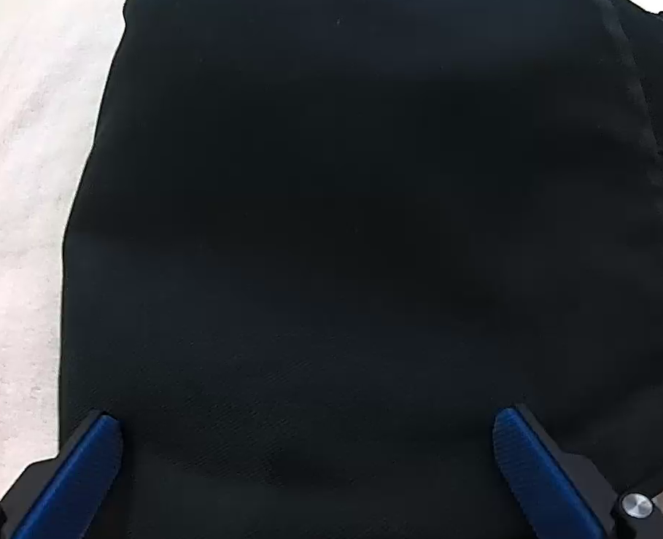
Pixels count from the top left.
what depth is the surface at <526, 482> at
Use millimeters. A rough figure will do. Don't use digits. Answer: Ninety-one millimetres.
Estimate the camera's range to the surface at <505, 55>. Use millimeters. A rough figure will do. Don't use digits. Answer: One hundred thirty-three millimetres.
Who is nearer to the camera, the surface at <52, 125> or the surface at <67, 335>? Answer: The surface at <67, 335>.
